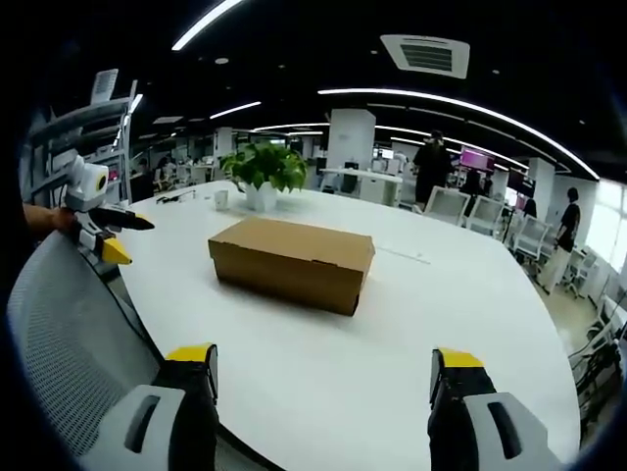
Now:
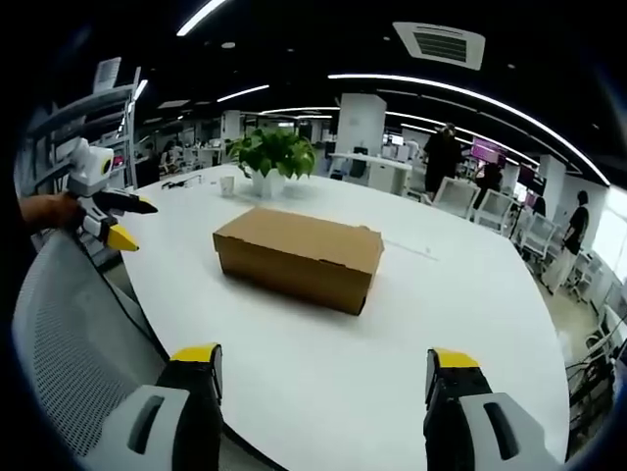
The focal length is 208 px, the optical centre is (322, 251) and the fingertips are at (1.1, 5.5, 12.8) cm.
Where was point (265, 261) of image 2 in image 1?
[258, 265]
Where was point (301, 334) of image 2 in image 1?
[295, 335]
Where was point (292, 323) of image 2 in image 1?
[287, 325]
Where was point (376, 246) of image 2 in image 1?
[367, 248]
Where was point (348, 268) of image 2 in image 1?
[340, 267]
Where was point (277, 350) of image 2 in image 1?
[272, 352]
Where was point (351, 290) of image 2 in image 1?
[343, 291]
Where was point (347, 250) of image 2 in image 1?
[338, 251]
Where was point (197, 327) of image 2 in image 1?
[192, 331]
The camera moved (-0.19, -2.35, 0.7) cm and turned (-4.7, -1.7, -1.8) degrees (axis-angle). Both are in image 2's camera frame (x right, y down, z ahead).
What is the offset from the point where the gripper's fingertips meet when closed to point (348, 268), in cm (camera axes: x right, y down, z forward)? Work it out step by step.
Same point in image 1: (340, 267)
Lens distortion: small
With the camera's turn undone = (340, 267) rotated by (4.7, 1.7, 1.8) degrees = (346, 251)
Shift in y = 251 - 268 = -17 px
Pixels from centre = 251 - 251 = 0 px
Depth = (focal length * move down - pixels from centre * move ahead) / shift = (208 * (-2.35) - 0 * 0.7) / (-17) = (-488.8 - 0) / (-17) = -488.8 / (-17) = 28.8 cm
Right of the camera = (x - centre x) * depth / focal length = (348 - 322) * 28.8 / 208 = 3.6 cm
Down from the camera = (y - centre y) * depth / focal length = (268 - 251) * 28.8 / 208 = 2.4 cm
Offset = (right, down, depth) - fingertips = (3.6, 2.4, 28.8) - (1.1, 5.5, 12.8) = (2.5, -3.1, 16.0) cm
Between the fingers? no
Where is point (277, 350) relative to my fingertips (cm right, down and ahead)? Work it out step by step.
Same point in image 1: (272, 352)
Lens distortion: small
With the camera's turn undone = (272, 352) rotated by (4.7, 1.7, 1.8) degrees = (277, 330)
Shift in y = 330 - 350 = -20 px
Pixels from centre = 330 - 251 = 79 px
Depth = (focal length * move down - pixels from centre * move ahead) / shift = (208 * (-2.35) - 79 * 0.7) / (-20) = (-488.8 - 55.3) / (-20) = -544.1 / (-20) = 27.2 cm
Right of the camera ~ -6.5 cm
Down from the camera ~ 14.4 cm
Offset = (right, down, depth) - fingertips = (-6.5, 14.4, 27.2) - (1.1, 5.5, 12.8) = (-7.6, 8.9, 14.4) cm
Between the fingers? no
